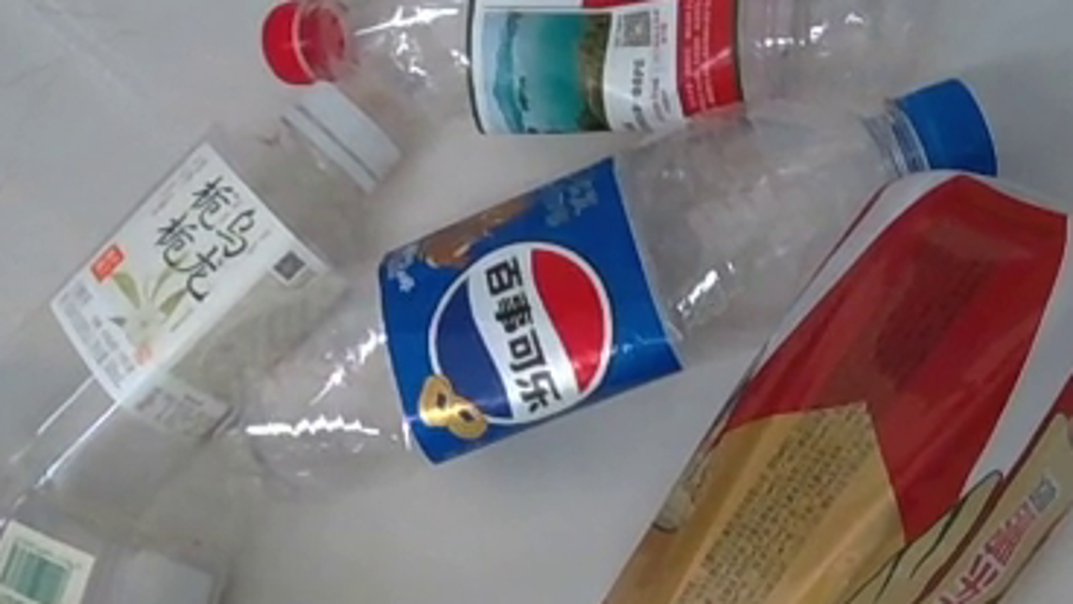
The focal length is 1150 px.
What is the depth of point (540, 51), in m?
0.355
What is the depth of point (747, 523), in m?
0.243
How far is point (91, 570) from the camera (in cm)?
32.6
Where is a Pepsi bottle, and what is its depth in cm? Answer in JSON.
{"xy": [584, 287], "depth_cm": 30.9}
